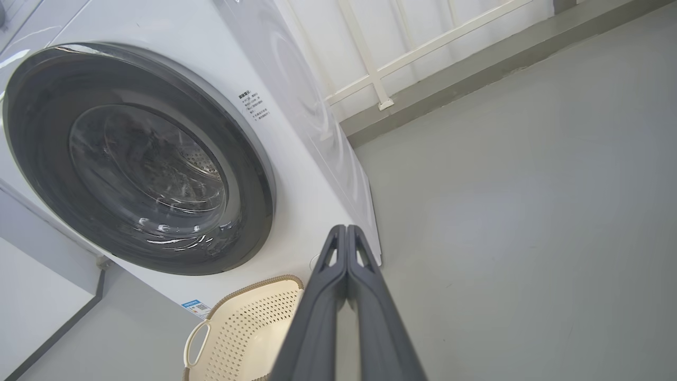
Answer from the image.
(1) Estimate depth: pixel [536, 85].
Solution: 921 millimeters
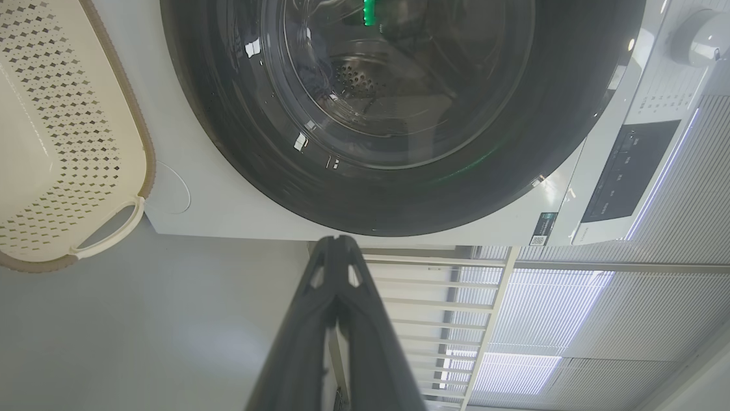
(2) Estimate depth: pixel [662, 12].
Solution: 290 millimeters
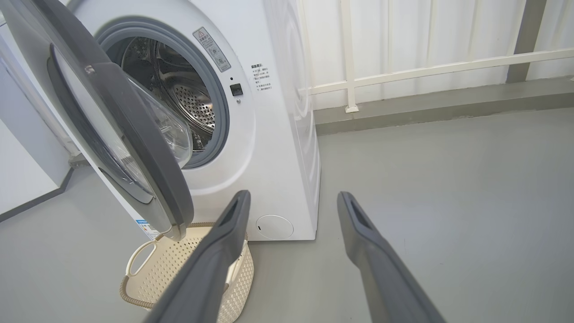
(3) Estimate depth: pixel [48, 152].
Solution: 1310 millimeters
